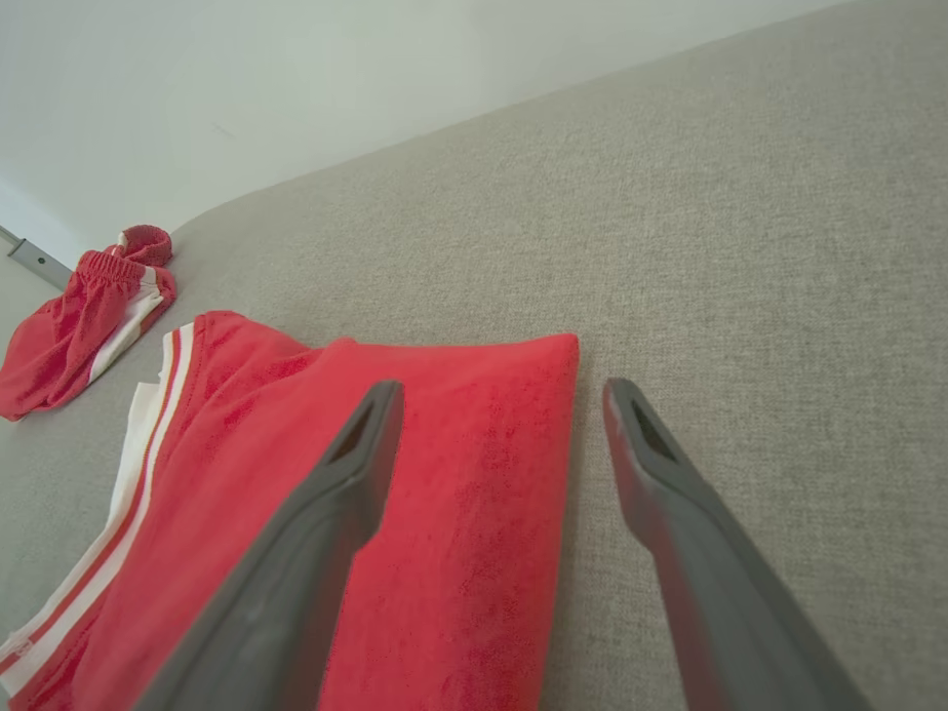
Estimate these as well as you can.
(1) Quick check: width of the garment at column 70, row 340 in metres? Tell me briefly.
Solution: Somewhere near 0.056 m.
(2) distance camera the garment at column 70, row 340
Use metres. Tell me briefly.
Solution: About 0.338 m from the camera.
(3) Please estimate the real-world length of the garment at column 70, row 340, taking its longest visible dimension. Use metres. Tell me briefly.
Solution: Estimated 0.187 m.
